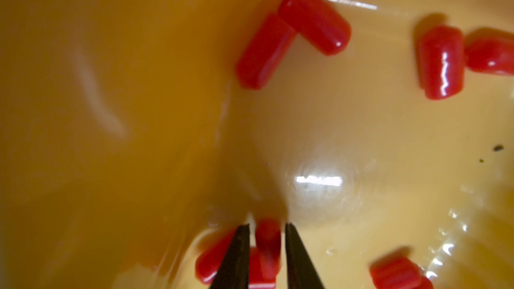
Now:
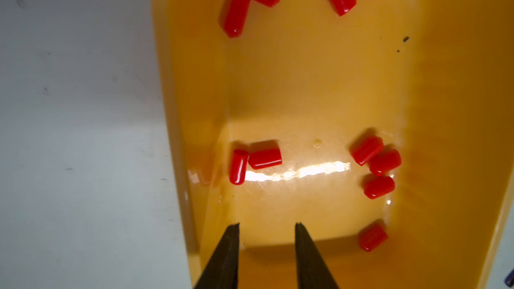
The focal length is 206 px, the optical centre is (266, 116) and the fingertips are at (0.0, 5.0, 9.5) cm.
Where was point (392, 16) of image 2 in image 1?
[494, 114]
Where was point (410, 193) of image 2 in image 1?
out of view
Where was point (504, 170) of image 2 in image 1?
out of view
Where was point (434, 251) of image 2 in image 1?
out of view
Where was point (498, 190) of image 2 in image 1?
out of view
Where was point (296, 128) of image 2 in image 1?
[306, 228]
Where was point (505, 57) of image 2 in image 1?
out of view
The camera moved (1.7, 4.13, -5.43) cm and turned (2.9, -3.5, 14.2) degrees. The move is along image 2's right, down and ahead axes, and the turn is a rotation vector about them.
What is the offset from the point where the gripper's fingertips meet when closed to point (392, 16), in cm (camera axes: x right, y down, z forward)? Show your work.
In image 1: (494, 114)
Lens distortion: small
Corrected for the turn = (494, 114) rotated by (-2.9, 3.5, -14.2) degrees = (515, 63)
Disparity in x = 515 - 392 = 123 px
Pixels from centre = 515 - 266 = 249 px
Depth = (focal length * move right - pixels from centre * move ahead) / disparity = (206 * 1.7 - 249 * (-5.43)) / 123 = (350.2 - (-1352.07)) / 123 = 1702.27 / 123 = 13.8 cm
Right of the camera ~ 8.4 cm
Down from the camera ~ -6.3 cm
From the fingertips = (right, down, depth) - fingertips = (8.4, -6.3, 13.8) - (0.0, 5.0, 9.5) = (8.4, -11.3, 4.3) cm
Between the fingers? no
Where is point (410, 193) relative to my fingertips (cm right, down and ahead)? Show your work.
In image 1: out of view, so can't triangulate
Estimated depth ~ 16.2 cm
Right of the camera ~ 11.3 cm
Down from the camera ~ 5.7 cm
From the fingertips = (right, down, depth) - fingertips = (11.3, 5.7, 16.2) - (0.0, 5.0, 9.5) = (11.3, 0.7, 6.7) cm
Between the fingers? no
